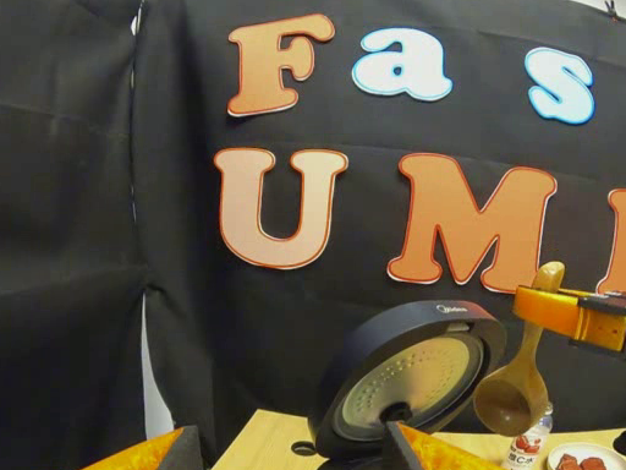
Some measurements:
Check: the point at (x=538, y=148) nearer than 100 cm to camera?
Yes
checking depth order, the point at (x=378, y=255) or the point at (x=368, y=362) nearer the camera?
The point at (x=368, y=362)
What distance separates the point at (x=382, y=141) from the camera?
Approx. 83.6 cm
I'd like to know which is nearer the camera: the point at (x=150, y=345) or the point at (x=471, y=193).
The point at (x=471, y=193)
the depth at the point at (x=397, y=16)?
Approx. 83.1 cm
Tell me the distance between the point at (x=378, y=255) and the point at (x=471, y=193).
Approx. 25.6 cm
